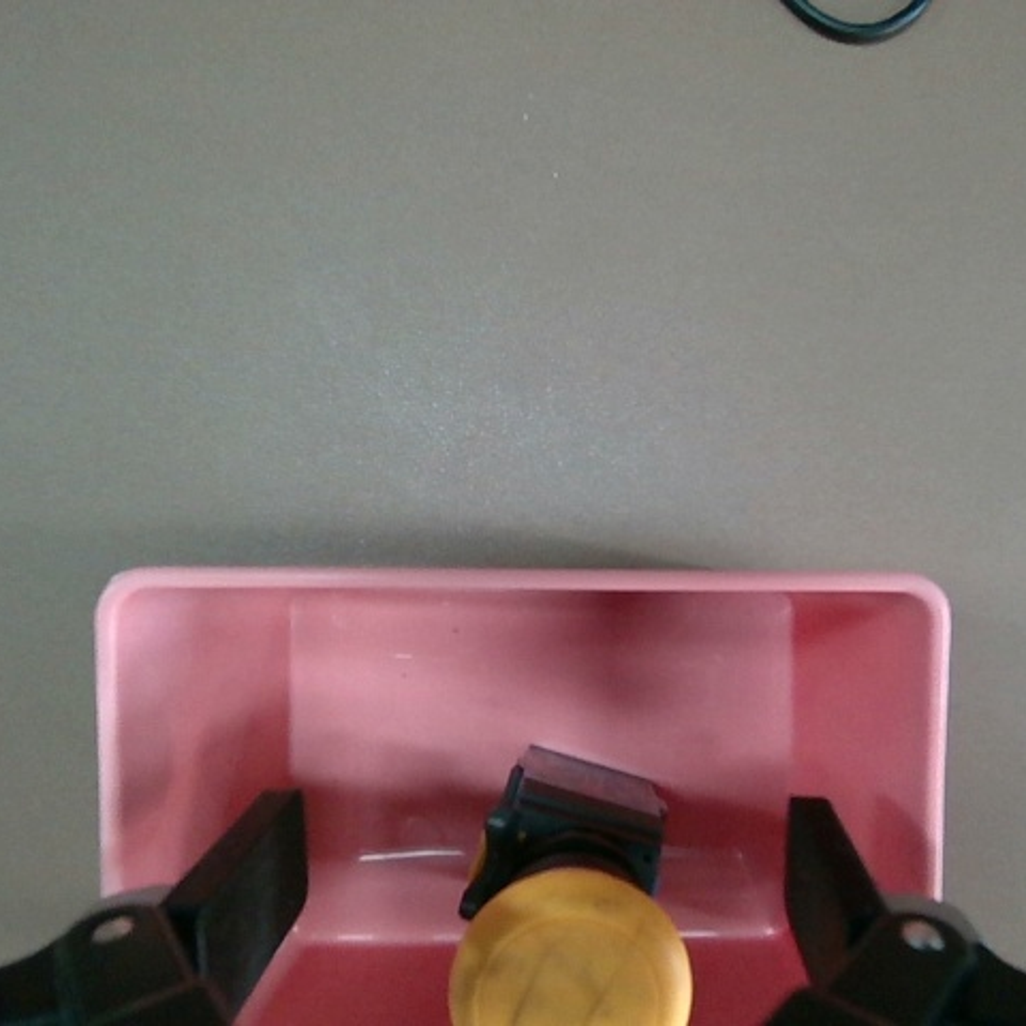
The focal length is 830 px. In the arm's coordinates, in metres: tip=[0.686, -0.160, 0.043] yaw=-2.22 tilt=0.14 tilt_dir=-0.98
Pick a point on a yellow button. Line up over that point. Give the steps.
Yellow button: pixel (571, 975)
Spot straight below the gripper: (553, 817)
Error right in the image ≈ 0.002 m
Error up in the image ≈ -0.013 m
Image right, in the arm's axes = (cos(yaw), sin(yaw)) = (cos(-2.22), sin(-2.22)) = (-0.605, -0.797)
Image up, in the arm's axes = (-sin(yaw), cos(yaw)) = (0.797, -0.605)
Move = error right · image right + error up · image up = 0.002 · (-0.605, -0.797) + (-0.013) · (0.797, -0.605) = (-0.012, 0.006) m
Target = tip + move = (0.686, -0.160) + (-0.012, 0.006) = (0.674, -0.154) m
Length of the move = √((-0.012)² + 0.006²) = 0.013 m
Lined up before the move (within 0.02 m)? 0.013 < 0.02, so yes
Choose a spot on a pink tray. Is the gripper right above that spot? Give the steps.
Pink tray: pixel (518, 584)
Spot straight below the gripper: (553, 817)
Error right in the image ≈ -0.006 m
Error up in the image ≈ 0.047 m
Image right, in the arm's axes = (cos(yaw), sin(yaw)) = (cos(-2.22), sin(-2.22)) = (-0.605, -0.797)
Image up, in the arm's axes = (-sin(yaw), cos(yaw)) = (0.797, -0.605)
Move = error right · image right + error up · image up = -0.006 · (-0.605, -0.797) + 0.047 · (0.797, -0.605) = (0.041, -0.024) m
Target = tip + move = (0.686, -0.160) + (0.041, -0.024) = (0.727, -0.184) m
Length of the move = √(0.041² + (-0.024)²) = 0.048 m
Lined up (within 0.02 m)? 0.048 ≥ 0.02, so no
